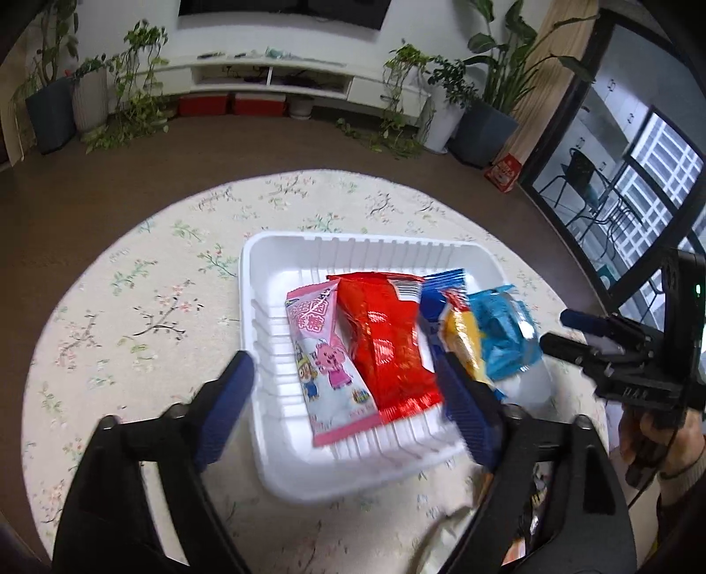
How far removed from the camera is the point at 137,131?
1.251 metres

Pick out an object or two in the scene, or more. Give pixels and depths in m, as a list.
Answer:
- white tray [283,247]: 0.259 m
- floral-clothed counter [146,309]: 0.206 m
- pink packet [328,359]: 0.192 m

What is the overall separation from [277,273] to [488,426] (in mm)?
233

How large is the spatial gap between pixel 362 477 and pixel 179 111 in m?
2.308

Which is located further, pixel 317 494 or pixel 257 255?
pixel 257 255

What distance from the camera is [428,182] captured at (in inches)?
64.63

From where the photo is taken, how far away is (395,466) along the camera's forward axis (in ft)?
0.506

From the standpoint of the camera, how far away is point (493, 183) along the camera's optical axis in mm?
2016

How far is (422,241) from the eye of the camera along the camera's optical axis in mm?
298

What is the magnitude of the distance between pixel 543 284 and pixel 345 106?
2123 millimetres

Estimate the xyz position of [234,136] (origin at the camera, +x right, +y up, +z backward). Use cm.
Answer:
(-69.9, 93.1, -145.5)

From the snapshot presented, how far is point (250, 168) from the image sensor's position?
1.288 metres

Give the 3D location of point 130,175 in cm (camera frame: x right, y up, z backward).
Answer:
(-116.5, 58.7, -106.1)

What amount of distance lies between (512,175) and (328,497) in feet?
8.145

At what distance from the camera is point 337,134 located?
5.697ft

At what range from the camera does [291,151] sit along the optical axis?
146.6 cm

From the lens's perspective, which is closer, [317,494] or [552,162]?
[317,494]

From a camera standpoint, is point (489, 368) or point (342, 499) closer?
point (342, 499)
